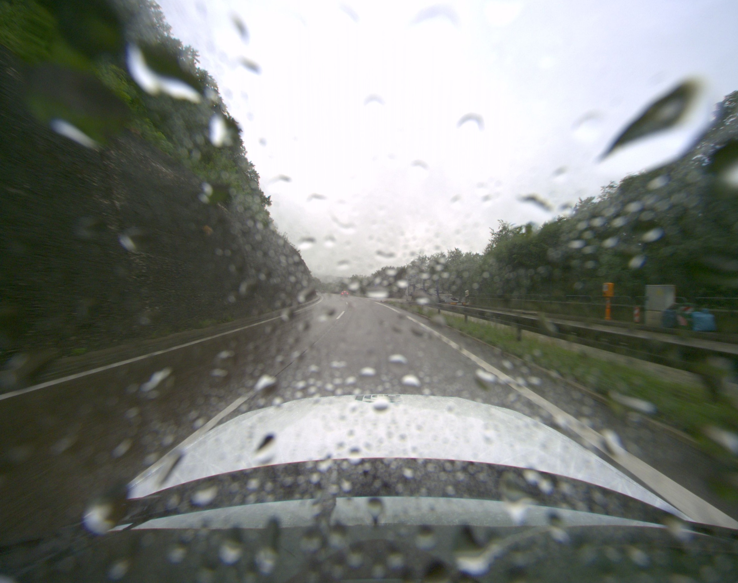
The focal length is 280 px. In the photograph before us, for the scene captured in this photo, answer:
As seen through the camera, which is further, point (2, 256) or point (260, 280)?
point (260, 280)

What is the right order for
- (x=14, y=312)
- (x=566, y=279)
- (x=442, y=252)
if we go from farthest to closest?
(x=442, y=252) > (x=566, y=279) > (x=14, y=312)

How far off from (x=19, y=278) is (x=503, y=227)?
5136cm

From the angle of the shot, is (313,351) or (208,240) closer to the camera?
(313,351)

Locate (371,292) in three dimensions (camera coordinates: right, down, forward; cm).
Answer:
(-50, 53, 5976)

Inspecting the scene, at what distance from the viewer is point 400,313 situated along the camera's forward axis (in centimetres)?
1847

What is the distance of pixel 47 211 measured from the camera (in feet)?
23.6

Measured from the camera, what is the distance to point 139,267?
9587mm

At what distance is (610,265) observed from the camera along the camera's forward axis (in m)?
17.1

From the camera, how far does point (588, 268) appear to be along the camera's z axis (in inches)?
843

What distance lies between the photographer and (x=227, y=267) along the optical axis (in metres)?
16.0

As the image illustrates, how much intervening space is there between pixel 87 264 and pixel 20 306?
2066 millimetres

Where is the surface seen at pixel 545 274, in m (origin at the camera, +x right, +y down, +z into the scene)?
(17.79, -1.58, 28.71)

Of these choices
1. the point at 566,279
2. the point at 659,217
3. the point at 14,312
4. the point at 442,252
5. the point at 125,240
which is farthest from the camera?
the point at 442,252

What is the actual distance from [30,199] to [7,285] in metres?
2.39

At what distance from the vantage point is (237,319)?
599 inches

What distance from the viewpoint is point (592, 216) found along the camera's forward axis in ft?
93.4

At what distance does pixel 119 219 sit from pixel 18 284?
395cm

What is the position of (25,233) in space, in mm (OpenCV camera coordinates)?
(-8262, -1331, 6542)

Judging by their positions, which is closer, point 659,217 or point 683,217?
point 683,217

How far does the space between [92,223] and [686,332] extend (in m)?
19.5

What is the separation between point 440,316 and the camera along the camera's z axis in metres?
13.2

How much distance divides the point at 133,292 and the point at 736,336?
1910 cm
